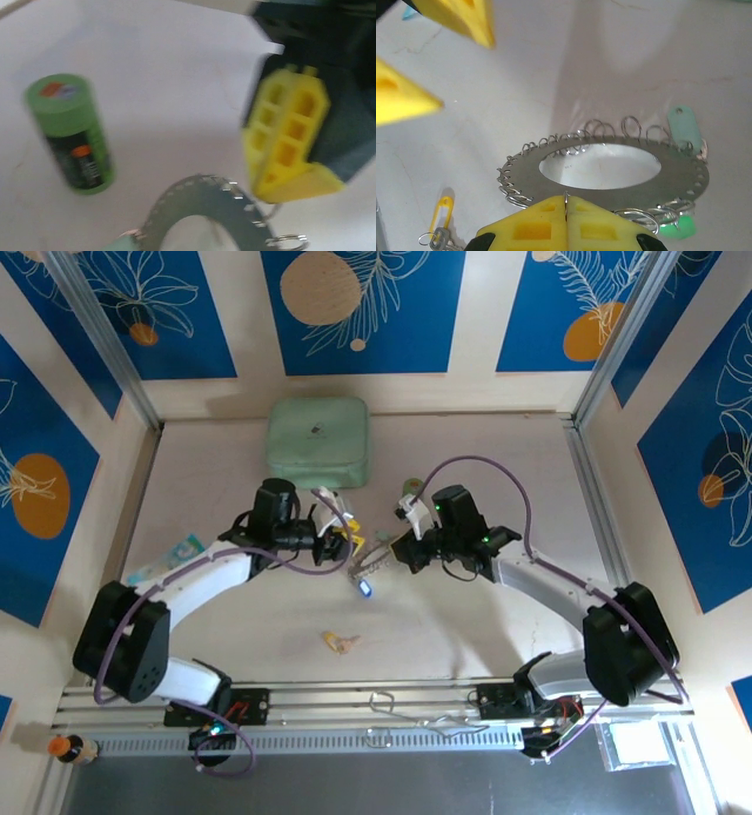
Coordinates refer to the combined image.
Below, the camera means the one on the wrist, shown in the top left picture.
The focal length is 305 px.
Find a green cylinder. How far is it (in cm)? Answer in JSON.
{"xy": [69, 131], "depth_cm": 23.4}
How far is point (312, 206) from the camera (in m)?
0.312
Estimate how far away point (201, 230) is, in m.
0.284
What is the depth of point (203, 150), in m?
0.349
